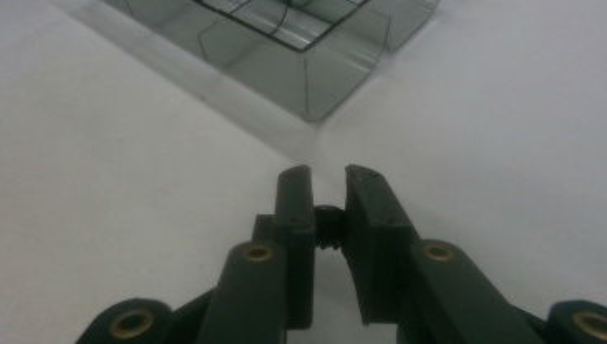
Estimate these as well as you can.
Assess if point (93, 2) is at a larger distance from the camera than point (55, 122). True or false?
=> true
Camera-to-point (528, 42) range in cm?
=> 19.1 cm
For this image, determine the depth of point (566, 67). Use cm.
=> 18.0 cm
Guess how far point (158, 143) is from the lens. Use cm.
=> 16.0 cm
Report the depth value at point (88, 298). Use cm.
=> 12.3 cm
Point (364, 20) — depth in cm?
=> 14.3 cm
